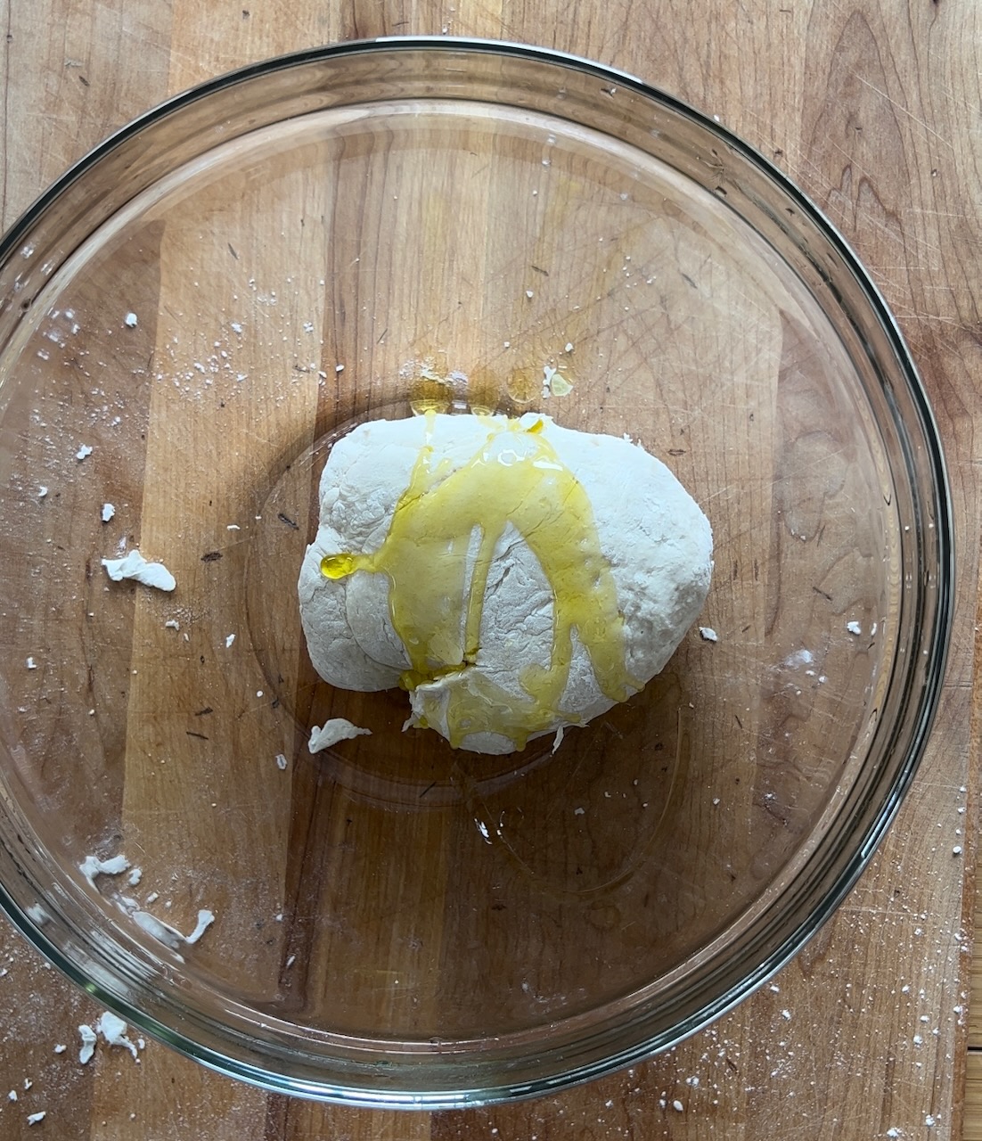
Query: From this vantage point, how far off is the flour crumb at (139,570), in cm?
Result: 43.5 cm
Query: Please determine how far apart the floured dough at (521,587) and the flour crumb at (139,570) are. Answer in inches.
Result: 5.0 in
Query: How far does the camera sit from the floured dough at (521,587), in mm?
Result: 392 mm
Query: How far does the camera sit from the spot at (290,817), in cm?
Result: 43.6 cm
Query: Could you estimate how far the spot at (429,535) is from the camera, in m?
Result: 0.391 m
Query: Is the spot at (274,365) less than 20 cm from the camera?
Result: No
